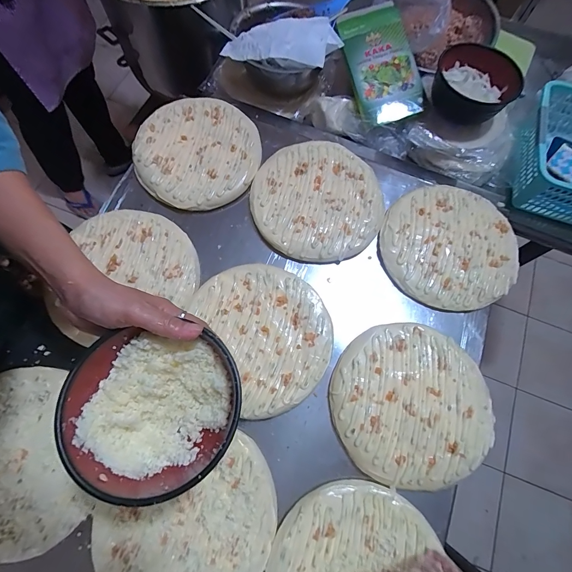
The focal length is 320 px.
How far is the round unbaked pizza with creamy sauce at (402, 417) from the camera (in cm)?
40.3
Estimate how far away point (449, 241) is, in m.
0.466
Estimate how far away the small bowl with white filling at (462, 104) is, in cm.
55.4
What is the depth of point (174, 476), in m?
0.250
